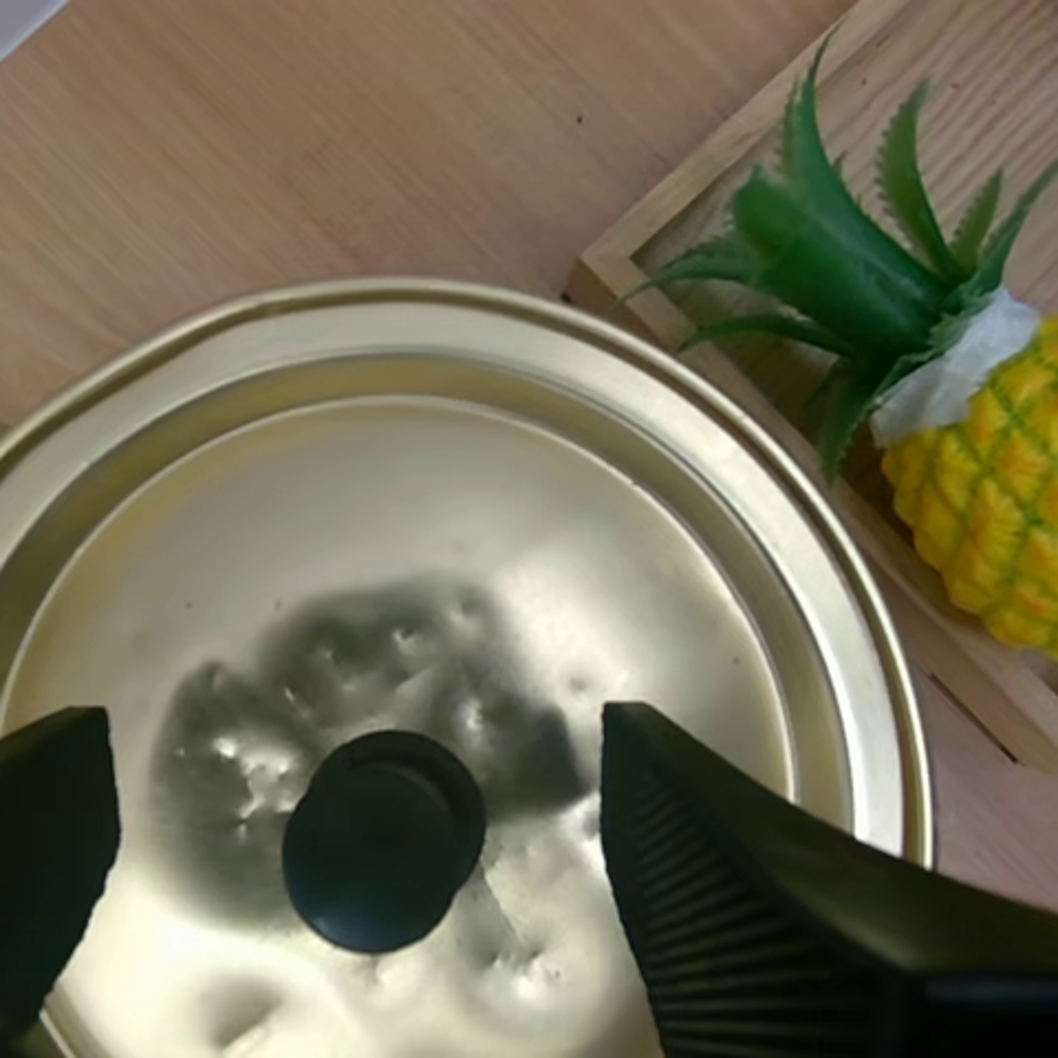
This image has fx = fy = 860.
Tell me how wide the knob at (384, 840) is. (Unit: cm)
2.3 centimeters

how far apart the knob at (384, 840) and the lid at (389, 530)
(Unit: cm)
5.0 centimeters

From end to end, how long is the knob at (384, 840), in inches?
1.3 inches

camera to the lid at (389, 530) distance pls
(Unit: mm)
140 millimeters

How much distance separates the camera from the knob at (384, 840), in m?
0.108 meters

